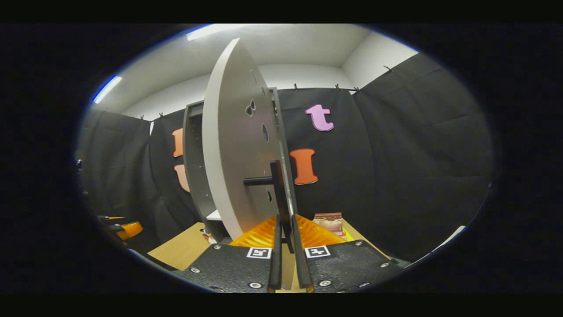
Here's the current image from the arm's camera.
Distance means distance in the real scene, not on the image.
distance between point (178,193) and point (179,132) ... 54.1 cm
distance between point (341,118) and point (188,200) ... 130.7 cm
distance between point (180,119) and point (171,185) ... 59.3 cm
